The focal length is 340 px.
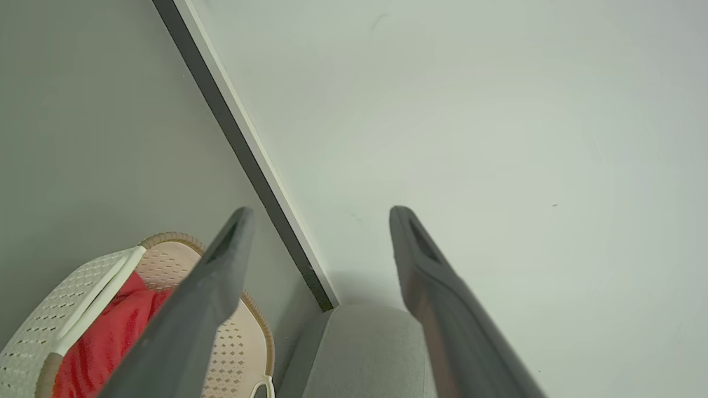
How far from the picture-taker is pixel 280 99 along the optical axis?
0.664 m

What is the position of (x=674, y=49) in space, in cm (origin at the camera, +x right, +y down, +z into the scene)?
(47.5, -22.3, 52.9)

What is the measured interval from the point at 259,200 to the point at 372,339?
404 mm

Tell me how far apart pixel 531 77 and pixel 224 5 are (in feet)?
1.746

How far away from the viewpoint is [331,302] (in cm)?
95.5

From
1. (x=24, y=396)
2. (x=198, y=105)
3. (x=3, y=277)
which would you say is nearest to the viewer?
(x=24, y=396)

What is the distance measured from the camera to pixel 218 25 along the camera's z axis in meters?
0.582

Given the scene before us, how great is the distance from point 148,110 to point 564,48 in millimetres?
693

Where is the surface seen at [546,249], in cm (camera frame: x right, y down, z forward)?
(43.9, 11.5, 81.3)

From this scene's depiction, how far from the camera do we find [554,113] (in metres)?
0.627

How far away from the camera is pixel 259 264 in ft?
2.441

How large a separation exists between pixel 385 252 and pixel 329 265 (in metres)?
0.176

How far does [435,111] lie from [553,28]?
0.693ft

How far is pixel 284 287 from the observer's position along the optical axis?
0.819 meters

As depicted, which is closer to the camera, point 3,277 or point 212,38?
point 3,277

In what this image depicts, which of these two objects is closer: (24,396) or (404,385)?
(24,396)

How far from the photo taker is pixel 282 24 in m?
0.573

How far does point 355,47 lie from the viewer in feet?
1.934

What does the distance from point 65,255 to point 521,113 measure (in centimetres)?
75.2

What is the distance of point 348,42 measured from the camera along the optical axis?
23.00 inches

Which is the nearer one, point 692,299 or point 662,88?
point 662,88

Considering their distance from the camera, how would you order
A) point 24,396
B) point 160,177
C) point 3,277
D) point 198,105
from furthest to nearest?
point 198,105 → point 160,177 → point 3,277 → point 24,396

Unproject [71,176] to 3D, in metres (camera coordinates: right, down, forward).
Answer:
(-0.387, -0.031, 0.419)
